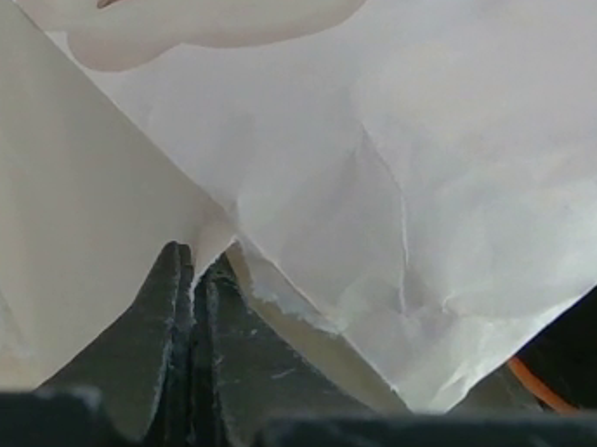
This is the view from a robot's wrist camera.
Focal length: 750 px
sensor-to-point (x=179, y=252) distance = 13.7 cm.
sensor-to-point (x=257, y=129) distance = 13.4 cm.
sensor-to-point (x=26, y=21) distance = 17.4 cm.
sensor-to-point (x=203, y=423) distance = 8.6 cm.
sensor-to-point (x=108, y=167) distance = 15.7 cm.
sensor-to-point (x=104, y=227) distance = 16.8 cm.
